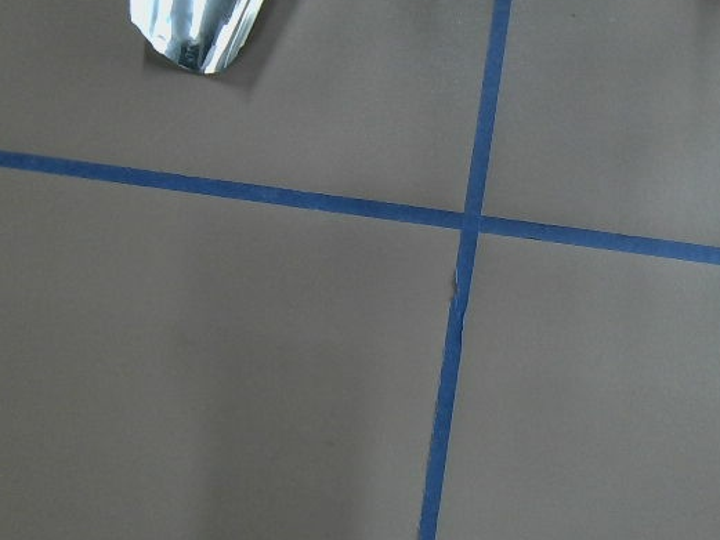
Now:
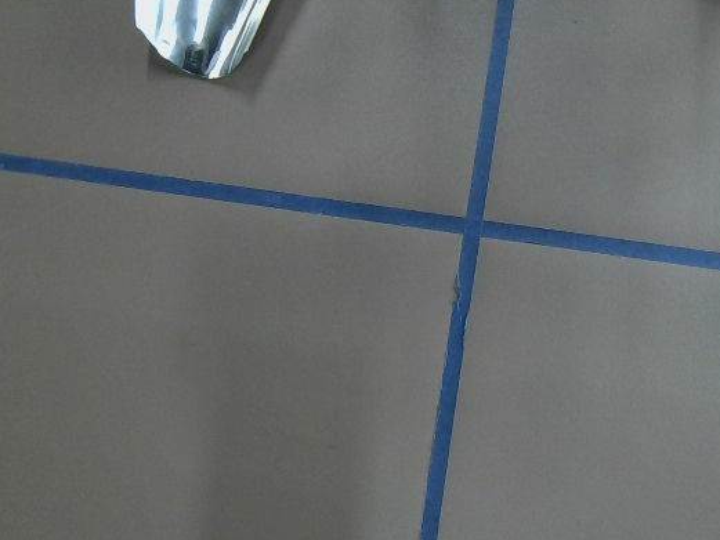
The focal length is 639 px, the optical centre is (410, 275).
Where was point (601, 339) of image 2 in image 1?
[601, 334]
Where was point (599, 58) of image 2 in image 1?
[597, 52]
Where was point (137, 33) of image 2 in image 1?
[133, 29]
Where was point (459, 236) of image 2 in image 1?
[457, 232]
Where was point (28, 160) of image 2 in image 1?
[23, 157]
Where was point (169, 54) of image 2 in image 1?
[164, 49]
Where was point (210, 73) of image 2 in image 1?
[206, 68]
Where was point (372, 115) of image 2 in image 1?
[369, 110]
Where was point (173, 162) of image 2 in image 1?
[169, 158]
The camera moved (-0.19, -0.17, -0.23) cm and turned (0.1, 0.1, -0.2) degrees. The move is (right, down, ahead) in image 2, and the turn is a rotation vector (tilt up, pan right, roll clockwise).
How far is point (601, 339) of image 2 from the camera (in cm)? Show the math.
In image 1: (601, 334)
Lens distortion: small
Without the rotation = (601, 334) rotated by (-0.1, -0.1, 0.2) degrees = (600, 336)
Disparity in y = 336 - 339 = -3 px, too small to triangulate
Depth ≈ 37.0 cm
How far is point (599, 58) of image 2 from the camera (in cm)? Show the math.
In image 1: (597, 52)
Lens distortion: small
Without the rotation = (597, 52) rotated by (-0.1, -0.1, 0.2) degrees = (596, 54)
Disparity in y = 54 - 58 = -4 px, too small to triangulate
Depth ≈ 38.1 cm
